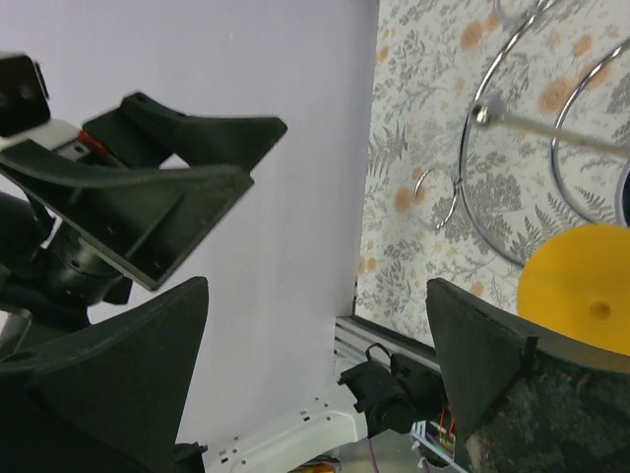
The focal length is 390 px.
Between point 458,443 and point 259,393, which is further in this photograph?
point 259,393

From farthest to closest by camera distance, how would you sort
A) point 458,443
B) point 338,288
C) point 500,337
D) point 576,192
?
point 338,288, point 458,443, point 576,192, point 500,337

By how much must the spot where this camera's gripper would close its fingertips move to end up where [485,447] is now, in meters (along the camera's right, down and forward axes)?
(0.043, 0.034, -0.053)

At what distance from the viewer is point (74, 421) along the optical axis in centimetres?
6.9

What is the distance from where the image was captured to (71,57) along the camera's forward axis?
604 millimetres

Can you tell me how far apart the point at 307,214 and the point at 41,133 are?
0.589 metres

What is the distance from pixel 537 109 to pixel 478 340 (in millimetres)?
457

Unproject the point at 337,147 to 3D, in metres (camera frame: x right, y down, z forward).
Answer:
(0.040, -0.200, 0.824)

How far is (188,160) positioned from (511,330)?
254 mm

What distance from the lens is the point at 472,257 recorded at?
52.9cm

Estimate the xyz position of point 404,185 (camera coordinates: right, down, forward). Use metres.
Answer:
(0.148, -0.096, 0.668)

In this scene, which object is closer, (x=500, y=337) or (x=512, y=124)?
(x=500, y=337)

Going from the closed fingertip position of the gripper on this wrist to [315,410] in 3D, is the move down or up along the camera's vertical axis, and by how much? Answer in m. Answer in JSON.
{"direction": "down", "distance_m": 0.191}

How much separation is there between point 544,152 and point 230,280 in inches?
21.83

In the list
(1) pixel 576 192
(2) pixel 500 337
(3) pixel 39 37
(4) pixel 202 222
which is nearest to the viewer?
(2) pixel 500 337

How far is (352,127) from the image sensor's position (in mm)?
836

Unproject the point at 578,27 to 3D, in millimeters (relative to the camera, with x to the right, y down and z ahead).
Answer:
(286, -235, 419)

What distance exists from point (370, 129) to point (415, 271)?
0.311m

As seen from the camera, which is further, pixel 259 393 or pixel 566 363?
pixel 259 393

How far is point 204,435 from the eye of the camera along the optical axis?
2.424 feet

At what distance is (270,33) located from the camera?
2.439 feet

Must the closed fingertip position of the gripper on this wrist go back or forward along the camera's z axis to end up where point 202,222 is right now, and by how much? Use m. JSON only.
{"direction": "forward", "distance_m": 0.053}

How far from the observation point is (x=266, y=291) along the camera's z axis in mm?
776

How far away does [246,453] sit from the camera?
0.435 m

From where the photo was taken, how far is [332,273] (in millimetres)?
839

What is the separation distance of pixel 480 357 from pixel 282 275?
0.701m

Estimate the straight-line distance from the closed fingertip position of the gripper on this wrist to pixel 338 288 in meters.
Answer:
0.706
